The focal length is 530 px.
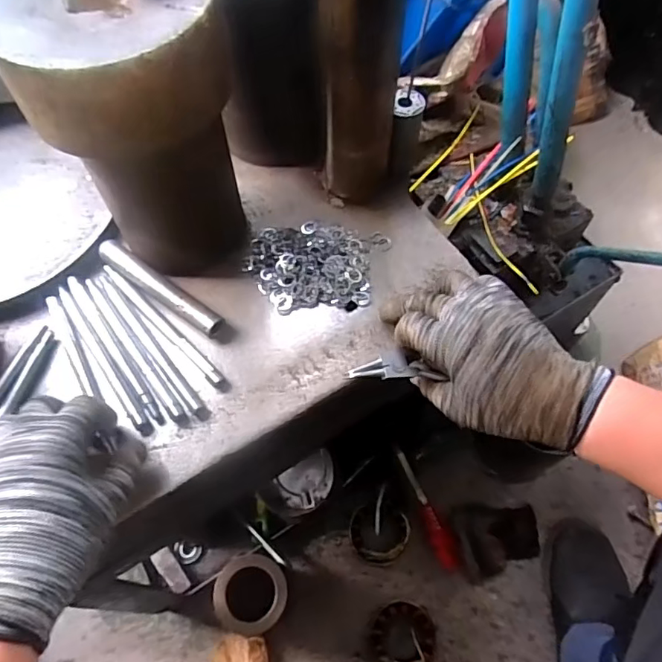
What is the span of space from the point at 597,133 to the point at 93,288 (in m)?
1.170

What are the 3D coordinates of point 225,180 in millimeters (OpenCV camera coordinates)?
(-92, -131, 459)

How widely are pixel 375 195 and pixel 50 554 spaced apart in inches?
15.79

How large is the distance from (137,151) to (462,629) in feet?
2.370

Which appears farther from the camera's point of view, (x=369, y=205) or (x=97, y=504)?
(x=369, y=205)

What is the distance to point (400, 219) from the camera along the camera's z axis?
519 millimetres

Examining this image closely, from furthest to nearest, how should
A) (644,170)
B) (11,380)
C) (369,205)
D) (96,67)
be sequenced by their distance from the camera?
(644,170) → (369,205) → (11,380) → (96,67)

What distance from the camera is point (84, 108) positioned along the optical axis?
31.9cm

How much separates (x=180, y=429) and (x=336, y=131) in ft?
0.952

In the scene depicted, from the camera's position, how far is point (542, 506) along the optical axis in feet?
2.645

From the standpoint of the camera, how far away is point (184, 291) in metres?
0.463

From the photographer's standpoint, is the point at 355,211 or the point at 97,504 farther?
the point at 355,211

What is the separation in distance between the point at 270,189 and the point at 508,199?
28.6cm

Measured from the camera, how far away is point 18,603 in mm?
274

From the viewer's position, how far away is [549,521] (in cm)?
80.0

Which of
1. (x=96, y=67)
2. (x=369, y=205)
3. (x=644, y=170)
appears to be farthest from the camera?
(x=644, y=170)

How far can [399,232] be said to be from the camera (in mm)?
512

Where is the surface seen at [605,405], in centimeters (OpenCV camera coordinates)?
(18.4, 4.9, 35.3)

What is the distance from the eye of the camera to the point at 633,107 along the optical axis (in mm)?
1233

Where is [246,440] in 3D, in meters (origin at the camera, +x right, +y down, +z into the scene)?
(-0.067, 0.087, 0.418)

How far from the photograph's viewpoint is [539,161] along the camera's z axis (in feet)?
1.793

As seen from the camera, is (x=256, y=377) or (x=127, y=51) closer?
(x=127, y=51)

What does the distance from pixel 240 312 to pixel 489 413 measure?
22.8 cm
